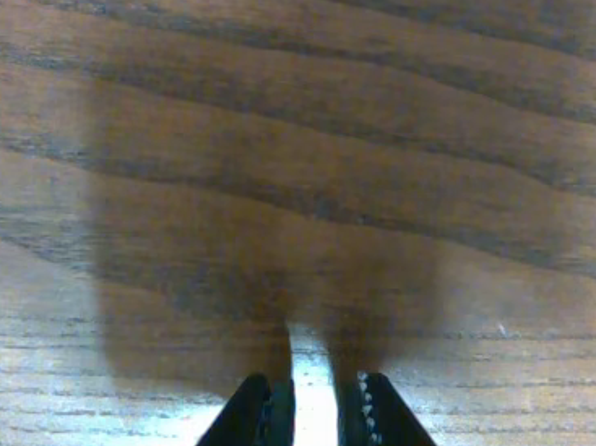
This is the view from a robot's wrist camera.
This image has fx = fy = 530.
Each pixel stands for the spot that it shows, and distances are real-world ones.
straight-line distance pixel (203, 51) to pixel (138, 65) = 1.1 centimetres
pixel (356, 420) distance from lens = 10.1 centimetres
Distance (pixel (437, 248), pixel (356, 420)) = 3.7 centimetres
Distance (pixel (224, 326), pixel (187, 320)) = 0.7 centimetres
pixel (187, 320) camera depth = 9.6 centimetres
